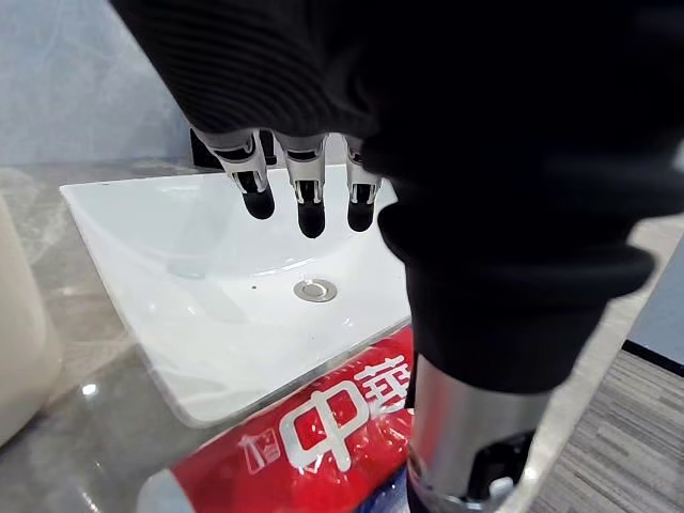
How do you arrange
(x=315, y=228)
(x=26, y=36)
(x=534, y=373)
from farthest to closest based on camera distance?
(x=26, y=36) > (x=315, y=228) > (x=534, y=373)

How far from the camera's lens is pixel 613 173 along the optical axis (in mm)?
41

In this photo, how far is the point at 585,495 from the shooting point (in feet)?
2.776

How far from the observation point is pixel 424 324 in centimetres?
5.3

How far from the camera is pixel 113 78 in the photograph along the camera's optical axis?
0.339m

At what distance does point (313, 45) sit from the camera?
51mm

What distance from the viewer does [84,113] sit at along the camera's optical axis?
33.5cm

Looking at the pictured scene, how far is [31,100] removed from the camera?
30.4 cm

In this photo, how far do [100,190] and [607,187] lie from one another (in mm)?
342

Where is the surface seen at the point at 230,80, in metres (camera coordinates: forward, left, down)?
(0.063, 0.023, -0.036)

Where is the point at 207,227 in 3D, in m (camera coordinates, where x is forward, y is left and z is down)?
(0.355, 0.155, -0.044)

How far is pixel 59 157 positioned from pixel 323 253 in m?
0.307

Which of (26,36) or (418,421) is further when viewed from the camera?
(26,36)

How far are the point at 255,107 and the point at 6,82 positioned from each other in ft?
1.267

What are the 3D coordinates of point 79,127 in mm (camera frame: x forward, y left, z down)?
(335, 278, -144)

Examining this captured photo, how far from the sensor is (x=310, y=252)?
45.5 centimetres

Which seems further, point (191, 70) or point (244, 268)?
point (244, 268)

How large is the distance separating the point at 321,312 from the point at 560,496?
0.927 meters

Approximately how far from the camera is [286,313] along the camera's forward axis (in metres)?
0.352

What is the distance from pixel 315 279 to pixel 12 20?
37.4cm

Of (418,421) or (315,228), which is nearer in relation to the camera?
(418,421)

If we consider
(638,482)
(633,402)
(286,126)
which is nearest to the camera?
(286,126)

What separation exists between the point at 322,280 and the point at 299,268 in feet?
0.124
